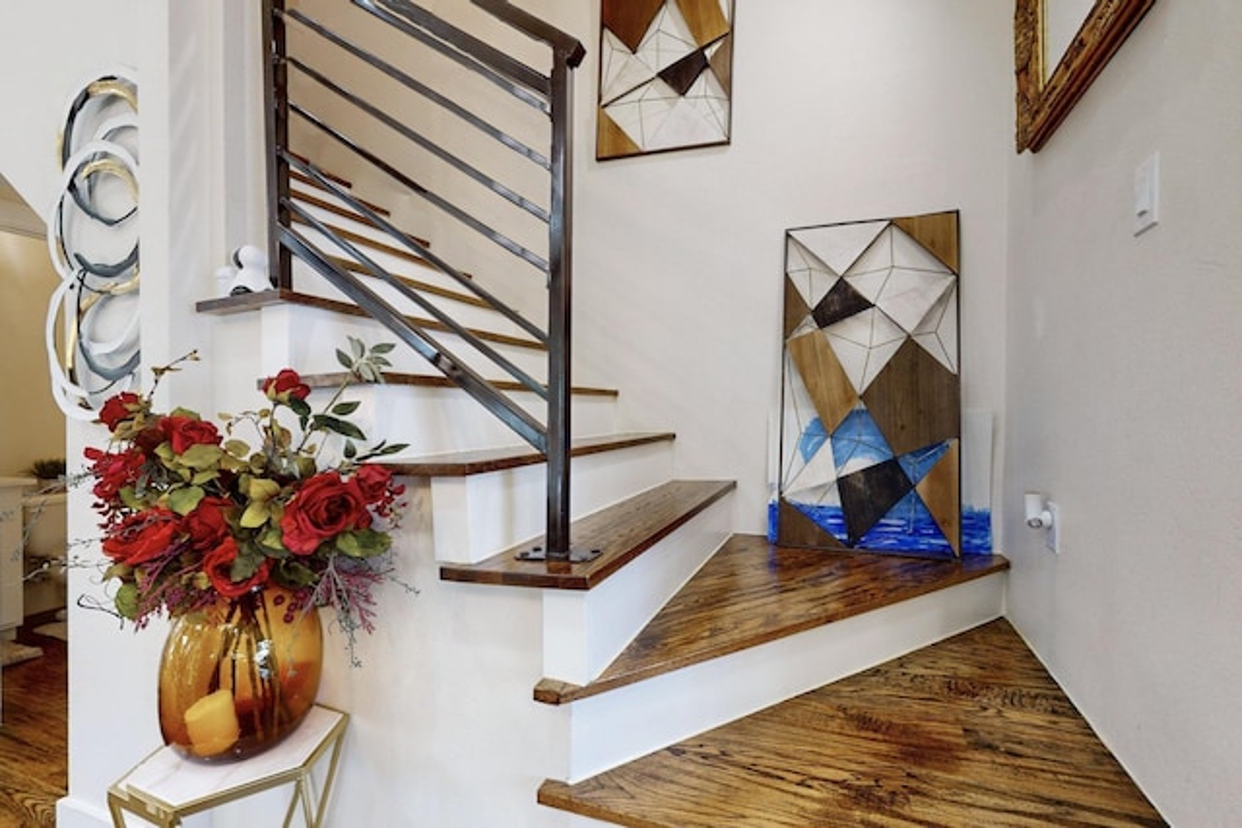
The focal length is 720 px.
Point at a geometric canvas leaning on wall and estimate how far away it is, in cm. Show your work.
Location: (872, 390)
Edges: (868, 549), (876, 223)
Span in the image = √((876 − 868)² + (549 − 223)²) = 326 px
Actual span ≈ 87.5 cm
Depth = focal length × actual span ÷ span in the image = 720 × 87.5 ÷ 326 = 193.3 cm
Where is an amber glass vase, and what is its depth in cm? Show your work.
Location: (239, 675)
Edges: (171, 745), (311, 609)
Span in the image = √((311 − 171)² + (745 − 609)²) = 195 px
Actual span ≈ 30.8 cm
Depth = focal length × actual span ÷ span in the image = 720 × 30.8 ÷ 195 = 113.7 cm
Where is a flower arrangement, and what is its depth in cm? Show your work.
Location: (245, 501)
Edges: (98, 509), (400, 493)
Span in the image = √((400 − 98)² + (509 − 493)²) = 302 px
Actual span ≈ 46.3 cm
Depth = focal length × actual span ÷ span in the image = 720 × 46.3 ÷ 302 = 110.4 cm
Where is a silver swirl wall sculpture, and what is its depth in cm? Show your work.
Location: (96, 249)
Edges: (88, 419), (103, 74)
Span in the image = √((103 − 88)² + (419 − 74)²) = 345 px
Actual span ≈ 72.5 cm
Depth = focal length × actual span ÷ span in the image = 720 × 72.5 ÷ 345 = 151.3 cm
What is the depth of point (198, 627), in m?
1.13
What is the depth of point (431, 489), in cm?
117.8
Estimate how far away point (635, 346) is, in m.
2.25
